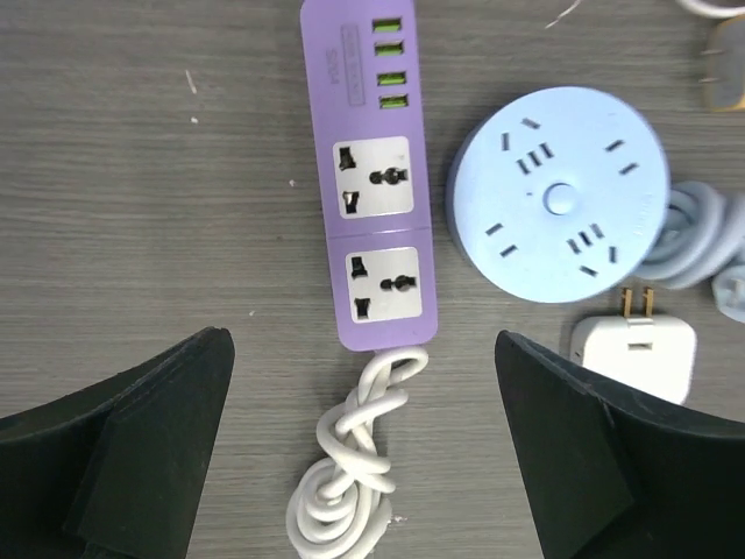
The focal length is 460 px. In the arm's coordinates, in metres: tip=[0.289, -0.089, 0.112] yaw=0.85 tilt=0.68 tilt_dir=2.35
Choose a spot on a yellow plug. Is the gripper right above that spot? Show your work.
Yellow plug: at (723, 82)
Where the gripper would land: (356, 293)
Offset right in the picture ≈ 0.182 m
Offset up in the picture ≈ 0.102 m
Picture right, in the arm's axes = (cos(yaw), sin(yaw)) = (cos(0.85), sin(0.85)) = (0.660, 0.751)
Picture up, in the arm's axes = (-sin(yaw), cos(yaw)) = (-0.751, 0.660)
Move = offset right × picture right + offset up × picture up = 0.182 × (0.660, 0.751) + 0.102 × (-0.751, 0.660) = (0.044, 0.204) m
Goal = tip + move = (0.289, -0.089) + (0.044, 0.204) = (0.333, 0.115) m
Length of the move = √(0.044² + 0.204²) = 0.209 m
Lined up (within 0.02 m)? 0.209 ≥ 0.02, so no
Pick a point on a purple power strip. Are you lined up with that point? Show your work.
Purple power strip: at (361, 41)
Where the gripper would land: (356, 293)
Offset right in the picture ≈ 0.002 m
Offset up in the picture ≈ 0.110 m
Picture right, in the arm's axes = (cos(yaw), sin(yaw)) = (cos(0.85), sin(0.85)) = (0.660, 0.751)
Picture up, in the arm's axes = (-sin(yaw), cos(yaw)) = (-0.751, 0.660)
Move = offset right × picture right + offset up × picture up = 0.002 × (0.660, 0.751) + 0.110 × (-0.751, 0.660) = (-0.081, 0.074) m
Goal = tip + move = (0.289, -0.089) + (-0.081, 0.074) = (0.208, -0.015) m
Length of the move = √((-0.081)² + 0.074²) = 0.110 m
Lined up (within 0.02 m)? 0.110 ≥ 0.02, so no
